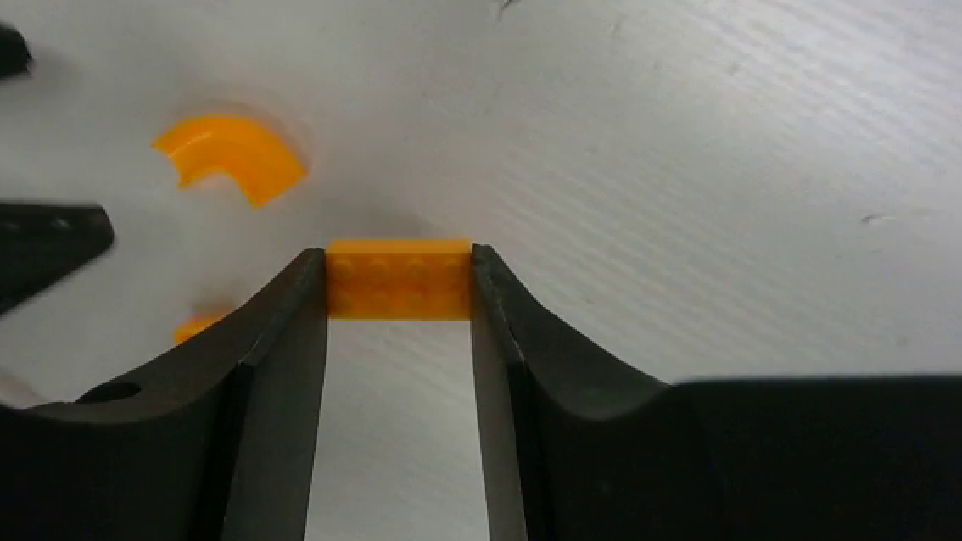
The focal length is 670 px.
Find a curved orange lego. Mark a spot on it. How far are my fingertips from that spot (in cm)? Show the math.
Where the fingertips would meet: pixel (400, 263), depth ~ 14.9 cm
Curved orange lego: pixel (238, 146), depth ~ 18.9 cm
Ahead = object depth - fingertip depth = 18.9 - 14.9 = 4.0 cm
Right of the fingertips ~ -4.7 cm
Down from the fingertips ~ -2.7 cm
Straight-line distance = sqrt(ahead**2 + right**2 + down**2) = sqrt(4.0**2 + (-4.7)**2 + (-2.7)**2) = 6.7 cm
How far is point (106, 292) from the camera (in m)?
0.203
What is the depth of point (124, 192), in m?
0.199
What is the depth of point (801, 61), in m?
0.169
